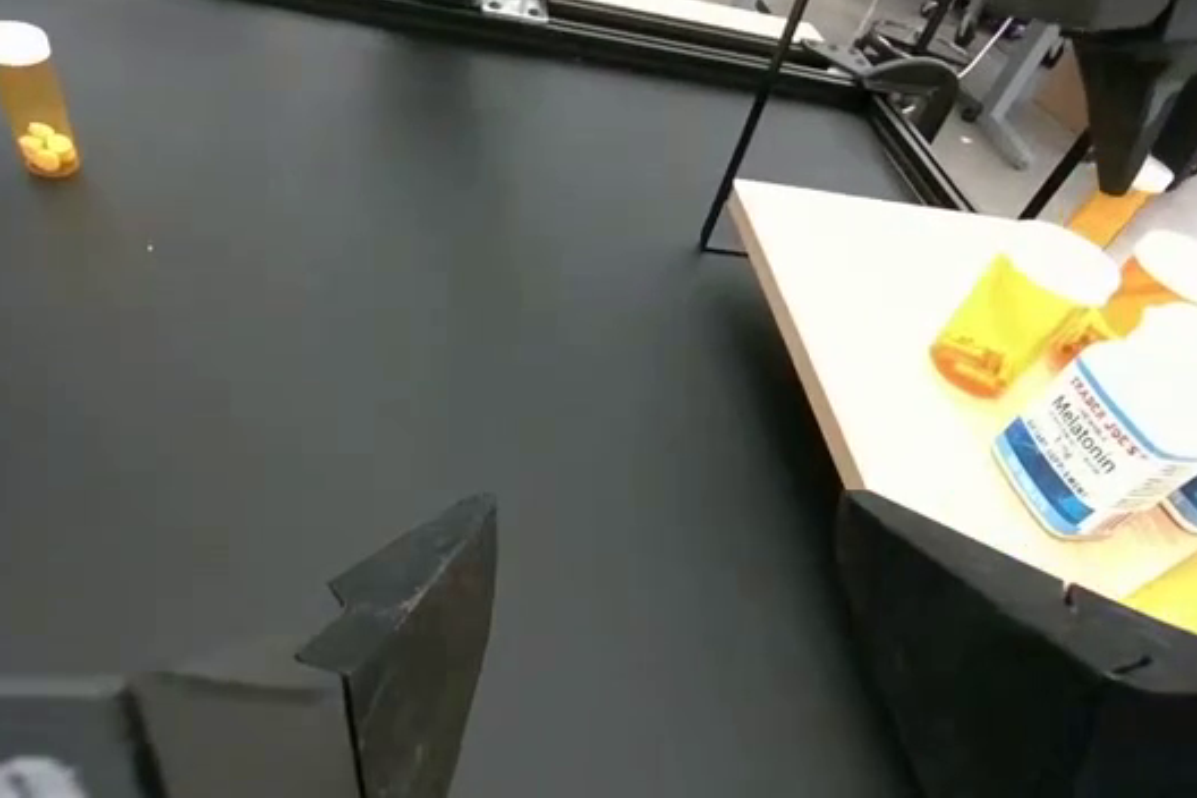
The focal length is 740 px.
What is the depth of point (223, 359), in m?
0.30
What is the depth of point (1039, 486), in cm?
27.5
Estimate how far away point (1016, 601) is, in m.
0.07
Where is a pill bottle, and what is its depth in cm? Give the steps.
Pixel: (1123, 427)
Opposite edges: (1085, 350), (1187, 480)
Apparent size = sqrt((1187 - 1085)^2 + (480 - 350)^2) = 165 px
Actual size: about 5.3 cm
Distance = focal length * actual size / apparent size = 740 * 5.3 / 165 = 23.8 cm
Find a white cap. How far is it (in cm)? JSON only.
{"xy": [10, 41], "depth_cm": 30.6}
